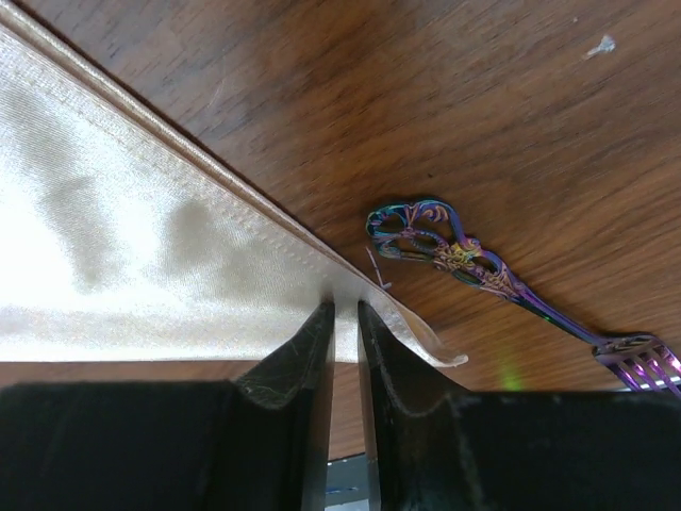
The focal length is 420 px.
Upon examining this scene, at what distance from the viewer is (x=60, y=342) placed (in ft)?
0.514

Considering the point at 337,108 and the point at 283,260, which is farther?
the point at 283,260

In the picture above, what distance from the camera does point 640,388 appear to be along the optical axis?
20.3 centimetres

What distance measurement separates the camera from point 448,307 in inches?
6.22

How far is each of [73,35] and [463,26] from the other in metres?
0.075

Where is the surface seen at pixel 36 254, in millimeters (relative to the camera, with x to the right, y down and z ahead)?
(-92, -2, 122)

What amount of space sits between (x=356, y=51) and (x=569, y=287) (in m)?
0.117

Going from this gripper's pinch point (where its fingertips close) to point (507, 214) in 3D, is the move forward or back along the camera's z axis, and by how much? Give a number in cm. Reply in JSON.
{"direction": "back", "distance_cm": 2.7}

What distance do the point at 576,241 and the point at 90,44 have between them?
0.454 ft

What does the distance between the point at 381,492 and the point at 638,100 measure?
102 mm

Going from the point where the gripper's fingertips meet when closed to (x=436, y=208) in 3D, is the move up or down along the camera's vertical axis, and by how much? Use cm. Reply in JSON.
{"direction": "up", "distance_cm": 3.3}

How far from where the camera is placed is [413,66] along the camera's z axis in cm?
8.7

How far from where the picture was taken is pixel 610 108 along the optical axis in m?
0.097

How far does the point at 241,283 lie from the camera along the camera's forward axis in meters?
0.135

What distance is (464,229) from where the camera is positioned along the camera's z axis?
0.126 meters

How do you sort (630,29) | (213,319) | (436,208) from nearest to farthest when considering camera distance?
(630,29) → (436,208) → (213,319)

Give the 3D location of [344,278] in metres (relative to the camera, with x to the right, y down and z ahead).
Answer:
(-0.002, 0.005, 0.136)

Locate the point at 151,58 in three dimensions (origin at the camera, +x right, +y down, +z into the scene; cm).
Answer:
(-4.0, -4.1, 8.3)

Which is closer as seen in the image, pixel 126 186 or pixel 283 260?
pixel 126 186

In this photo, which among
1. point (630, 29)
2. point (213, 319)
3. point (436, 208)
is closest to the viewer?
point (630, 29)

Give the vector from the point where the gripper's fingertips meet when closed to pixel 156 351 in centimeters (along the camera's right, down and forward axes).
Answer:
(-7.4, 1.7, 1.5)

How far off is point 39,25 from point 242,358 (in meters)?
0.127

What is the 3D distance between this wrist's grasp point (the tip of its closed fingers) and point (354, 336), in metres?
0.018

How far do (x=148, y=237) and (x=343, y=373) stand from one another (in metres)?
0.113

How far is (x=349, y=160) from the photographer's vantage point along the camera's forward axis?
105 mm

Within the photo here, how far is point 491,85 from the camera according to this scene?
92 mm
